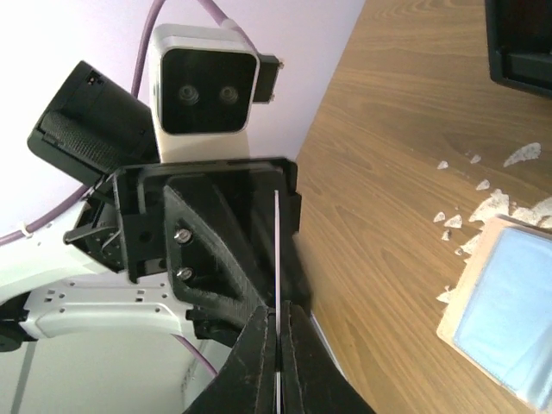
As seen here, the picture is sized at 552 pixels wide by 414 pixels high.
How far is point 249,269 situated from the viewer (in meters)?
0.124

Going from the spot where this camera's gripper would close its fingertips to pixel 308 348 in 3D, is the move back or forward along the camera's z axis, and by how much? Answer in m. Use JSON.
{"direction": "back", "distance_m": 0.028}

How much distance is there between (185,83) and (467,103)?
0.932 ft

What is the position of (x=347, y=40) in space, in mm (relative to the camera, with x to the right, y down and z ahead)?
(131, -315, 632)

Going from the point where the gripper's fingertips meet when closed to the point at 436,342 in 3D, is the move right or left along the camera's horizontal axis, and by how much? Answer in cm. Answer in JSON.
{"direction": "right", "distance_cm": 13.1}

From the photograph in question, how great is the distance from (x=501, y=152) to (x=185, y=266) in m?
0.261

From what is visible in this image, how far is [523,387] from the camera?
0.211m

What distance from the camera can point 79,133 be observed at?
0.202 meters

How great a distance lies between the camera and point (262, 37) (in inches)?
23.64

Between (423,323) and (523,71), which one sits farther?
(423,323)

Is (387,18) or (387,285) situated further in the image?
(387,18)

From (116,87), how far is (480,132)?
293mm

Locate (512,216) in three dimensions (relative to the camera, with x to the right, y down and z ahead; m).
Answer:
(0.175, 0.006, 0.248)

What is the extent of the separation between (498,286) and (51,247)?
0.354 meters

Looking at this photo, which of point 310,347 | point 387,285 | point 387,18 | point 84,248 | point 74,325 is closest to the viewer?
point 310,347

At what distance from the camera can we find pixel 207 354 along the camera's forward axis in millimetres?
757

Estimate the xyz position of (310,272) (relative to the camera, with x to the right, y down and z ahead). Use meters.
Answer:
(0.048, 0.094, 0.492)

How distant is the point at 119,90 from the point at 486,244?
28.8 centimetres

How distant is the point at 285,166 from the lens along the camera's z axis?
0.199 meters

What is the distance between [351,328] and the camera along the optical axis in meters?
0.376

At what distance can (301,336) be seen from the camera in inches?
2.85

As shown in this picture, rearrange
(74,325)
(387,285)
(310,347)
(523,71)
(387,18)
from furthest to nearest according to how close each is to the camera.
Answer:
(387,18)
(74,325)
(387,285)
(523,71)
(310,347)

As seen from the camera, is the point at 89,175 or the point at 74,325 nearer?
the point at 89,175

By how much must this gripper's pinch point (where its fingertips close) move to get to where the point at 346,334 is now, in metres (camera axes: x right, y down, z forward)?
(0.077, 0.109, 0.285)

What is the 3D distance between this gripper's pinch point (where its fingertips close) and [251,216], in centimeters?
6.7

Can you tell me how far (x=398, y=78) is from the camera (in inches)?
16.78
